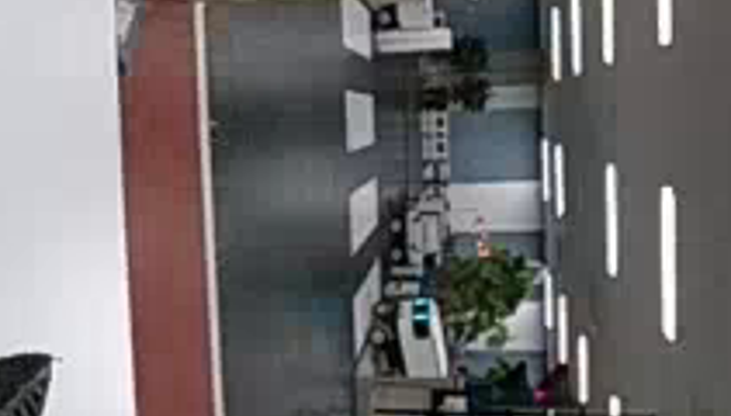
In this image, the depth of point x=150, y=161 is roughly 2.7 m.
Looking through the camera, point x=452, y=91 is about 11.6 m away.
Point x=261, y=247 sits 4.0 m from the camera.
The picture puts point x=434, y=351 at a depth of 7.1 m.
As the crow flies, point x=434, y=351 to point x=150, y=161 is 4.9 m.
